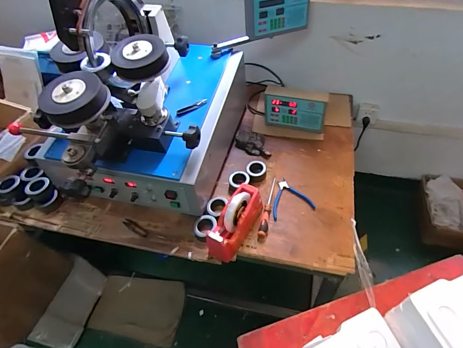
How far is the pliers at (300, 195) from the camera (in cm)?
92.5
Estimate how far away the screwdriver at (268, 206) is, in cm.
89.7
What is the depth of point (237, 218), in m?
0.773
